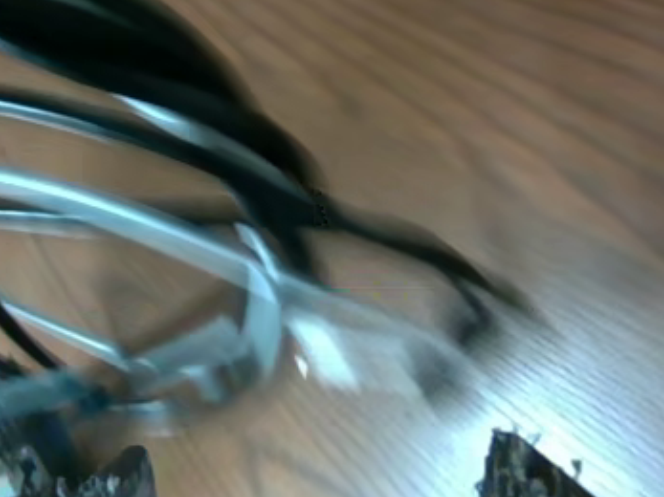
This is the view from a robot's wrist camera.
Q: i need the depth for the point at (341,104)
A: About 344 millimeters
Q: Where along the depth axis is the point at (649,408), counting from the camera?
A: About 241 millimeters
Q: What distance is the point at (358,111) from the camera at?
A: About 336 millimeters
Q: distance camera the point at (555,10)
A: About 267 millimeters
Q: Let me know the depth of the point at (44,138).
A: About 588 millimeters
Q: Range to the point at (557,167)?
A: About 266 millimeters
